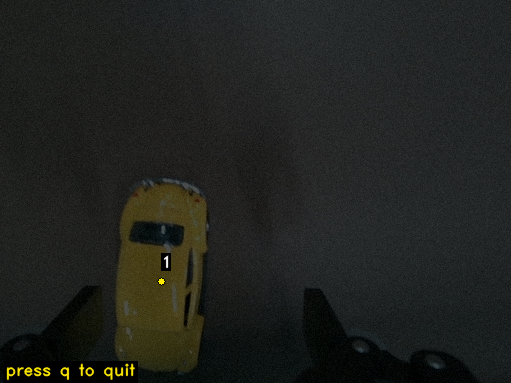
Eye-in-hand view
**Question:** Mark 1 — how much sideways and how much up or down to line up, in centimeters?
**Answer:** Left: 2.1 cm, up: 0.7 cm

